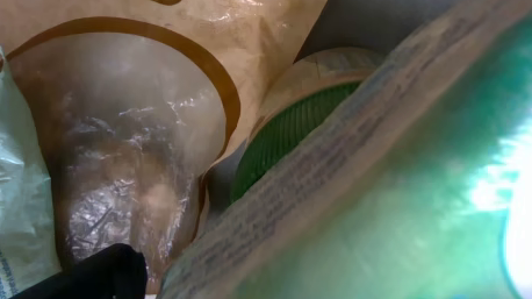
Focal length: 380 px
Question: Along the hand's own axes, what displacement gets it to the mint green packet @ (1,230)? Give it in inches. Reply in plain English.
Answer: Estimate: 3.2 inches to the left, 0.3 inches up and 0.2 inches forward.

